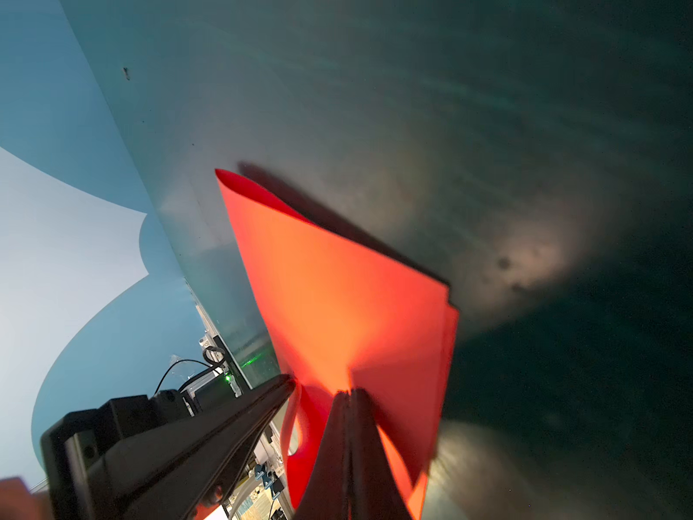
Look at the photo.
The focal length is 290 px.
How do pixel (x=126, y=346) and pixel (x=115, y=419) compare, which is closer to the camera? Use a full sentence.
The nearer to the camera, of pixel (x=126, y=346) and pixel (x=115, y=419), is pixel (x=115, y=419).
Figure out whether pixel (x=357, y=391) or pixel (x=510, y=382) is nearer the camera. Use a full sentence.
Of pixel (x=510, y=382) and pixel (x=357, y=391), the one in front from the camera's view is pixel (x=510, y=382).
What's the camera depth reading for pixel (x=568, y=125)? Answer in mm. Use a full sentence.
The z-distance from the camera to pixel (x=568, y=125) is 28 millimetres.
Guess how far pixel (x=146, y=348) is from the lens. Answer in mm. Use a full sentence.
The z-distance from the camera to pixel (x=146, y=348) is 716 millimetres.
For this image, determine the depth of pixel (x=286, y=86). Answer in mm. Use a full sentence.
The z-distance from the camera to pixel (x=286, y=86) is 60 millimetres.
